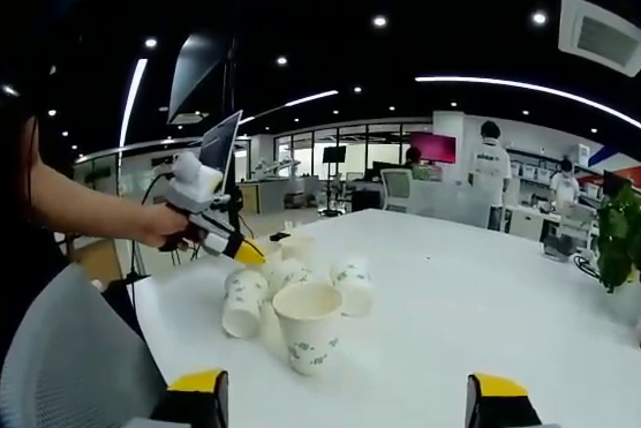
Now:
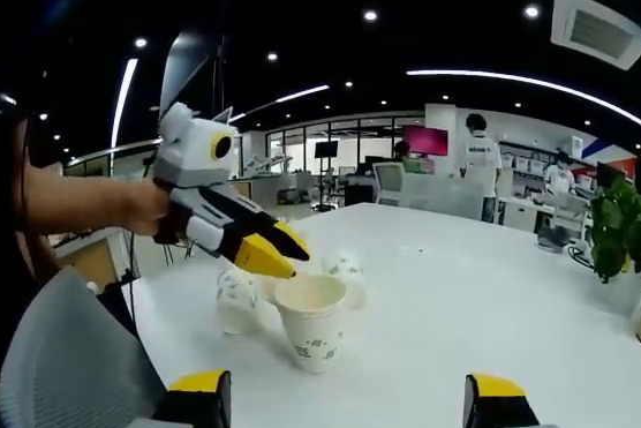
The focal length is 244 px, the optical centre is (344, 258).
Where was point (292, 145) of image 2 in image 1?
[300, 150]
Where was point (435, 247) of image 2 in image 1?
[441, 255]
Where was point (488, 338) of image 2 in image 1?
[491, 346]
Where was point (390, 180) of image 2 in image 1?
[397, 186]
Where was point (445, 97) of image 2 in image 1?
[453, 104]
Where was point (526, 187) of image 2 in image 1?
[533, 195]
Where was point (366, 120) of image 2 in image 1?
[374, 126]
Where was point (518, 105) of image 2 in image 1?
[525, 113]
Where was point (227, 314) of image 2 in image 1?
[233, 316]
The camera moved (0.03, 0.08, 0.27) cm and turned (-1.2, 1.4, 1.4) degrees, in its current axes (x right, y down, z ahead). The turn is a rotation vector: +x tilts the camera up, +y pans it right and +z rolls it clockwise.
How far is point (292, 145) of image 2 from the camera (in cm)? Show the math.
In image 1: (300, 150)
Lens distortion: too large to triangulate
Depth by eye ≈ 509.2 cm
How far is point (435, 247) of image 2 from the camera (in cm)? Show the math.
In image 1: (441, 255)
Lens distortion: small
Corrected for the turn = (441, 255) rotated by (1.2, -1.4, -1.4) degrees = (434, 248)
Shift in x = 434 - 435 = -1 px, too small to triangulate
Depth by eye ≈ 65.4 cm
